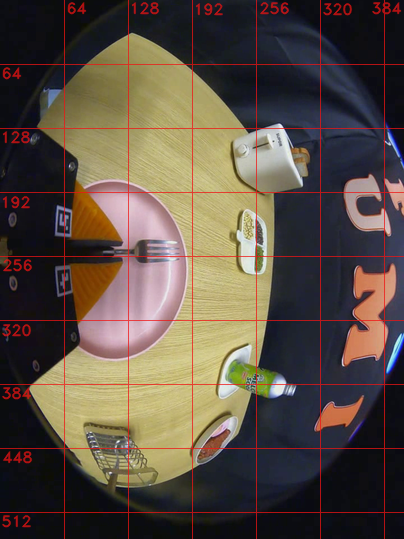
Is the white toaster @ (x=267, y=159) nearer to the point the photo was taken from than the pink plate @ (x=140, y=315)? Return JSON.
{"result": false}
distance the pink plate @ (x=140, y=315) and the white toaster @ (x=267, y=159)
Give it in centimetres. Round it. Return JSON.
{"result_cm": 42}
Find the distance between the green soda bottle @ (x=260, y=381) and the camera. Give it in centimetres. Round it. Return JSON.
{"result_cm": 33}
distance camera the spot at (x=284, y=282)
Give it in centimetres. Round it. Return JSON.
{"result_cm": 66}
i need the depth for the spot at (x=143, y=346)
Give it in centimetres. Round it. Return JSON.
{"result_cm": 20}
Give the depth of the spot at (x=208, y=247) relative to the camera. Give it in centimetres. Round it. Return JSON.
{"result_cm": 34}
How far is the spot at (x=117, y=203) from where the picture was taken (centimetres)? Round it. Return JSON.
{"result_cm": 18}
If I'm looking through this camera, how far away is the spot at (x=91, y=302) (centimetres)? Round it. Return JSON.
{"result_cm": 9}
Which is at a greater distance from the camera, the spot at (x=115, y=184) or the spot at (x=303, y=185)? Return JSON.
{"result": "spot at (x=303, y=185)"}
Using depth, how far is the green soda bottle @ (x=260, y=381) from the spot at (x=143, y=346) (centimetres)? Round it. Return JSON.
{"result_cm": 30}
